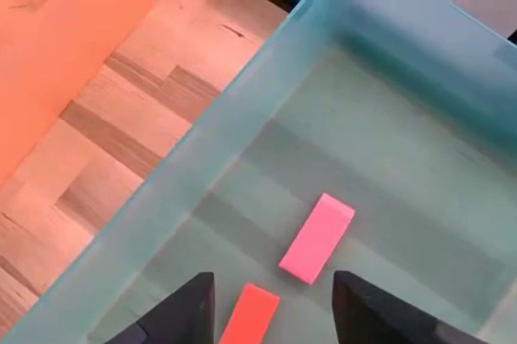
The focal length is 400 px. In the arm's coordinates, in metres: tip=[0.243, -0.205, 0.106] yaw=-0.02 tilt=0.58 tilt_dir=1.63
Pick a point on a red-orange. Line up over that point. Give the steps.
Red-orange: pixel (246, 329)
Going straight down, the gripper lands at: (271, 297)
Gap right in the image: about -0.014 m
Gap up in the image: about -0.016 m
Image right, in the arm's axes = (cos(yaw), sin(yaw)) = (cos(-0.02), sin(-0.02)) = (1.000, -0.020)
Image up, in the arm's axes = (-sin(yaw), cos(yaw)) = (0.020, 1.000)
Move = gap right * image right + gap up * image up = -0.014 * (1.000, -0.020) + (-0.016) * (0.020, 1.000) = (-0.014, -0.016) m
New position = tip + move = (0.243, -0.205) + (-0.014, -0.016) = (0.229, -0.221) m
Distance to move = sqrt((-0.014)^2 + (-0.016)^2) = 0.021 m
Already lined up (within 0.02 m)? 0.021 >= 0.02, so no
